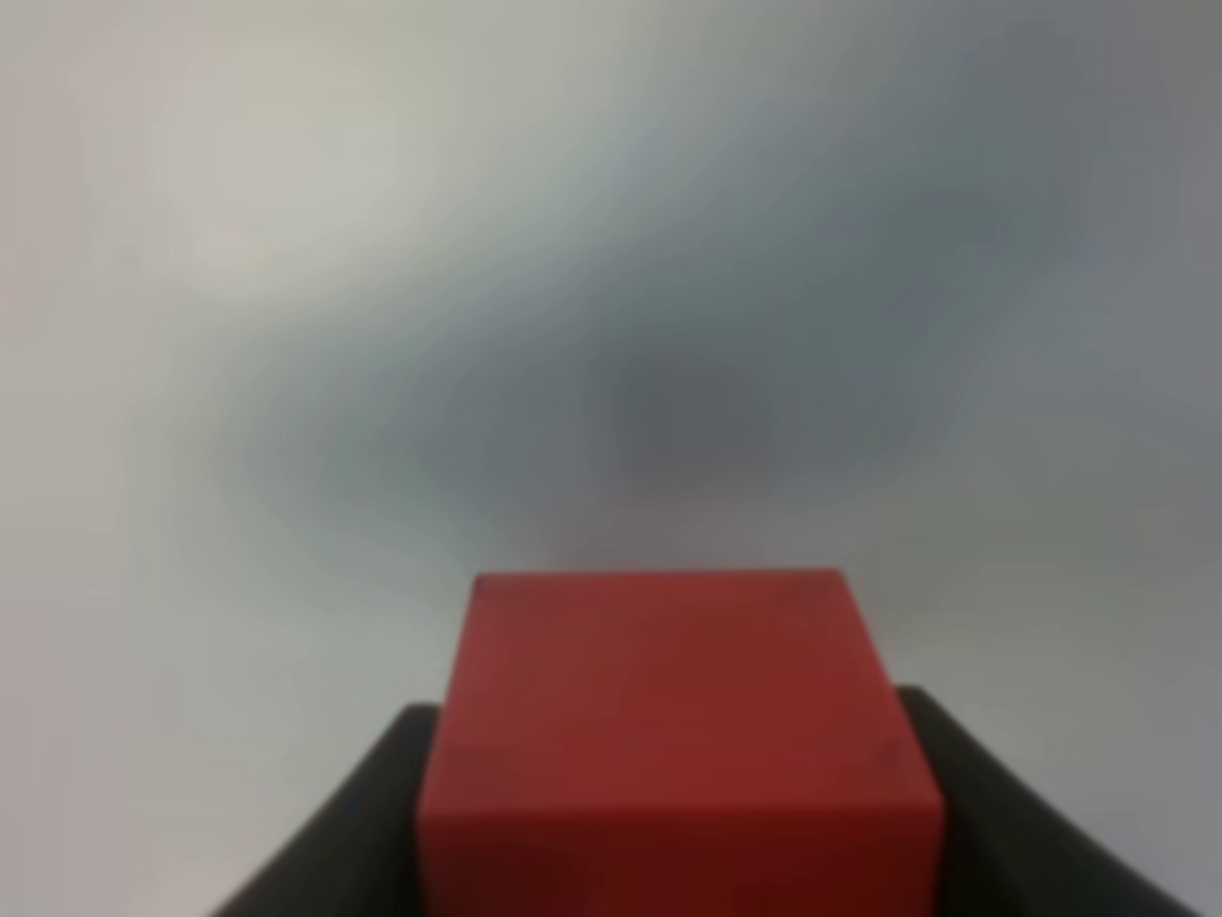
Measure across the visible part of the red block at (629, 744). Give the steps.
True size ≈ 4.6 cm
Edges: (436, 744), (915, 744)
Apparent size = 915 - 436 = 479 px
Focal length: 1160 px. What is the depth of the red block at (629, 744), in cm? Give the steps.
Depth = focal length * true size / apparent size = 1160 * 4.6 / 479 = 11.1 cm
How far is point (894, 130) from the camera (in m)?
0.146
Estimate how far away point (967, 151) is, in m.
0.147
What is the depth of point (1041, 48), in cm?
14.2
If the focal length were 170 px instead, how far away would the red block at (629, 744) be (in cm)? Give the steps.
Depth = focal length * true size / apparent size = 170 * 4.6 / 479 = 1.6 cm
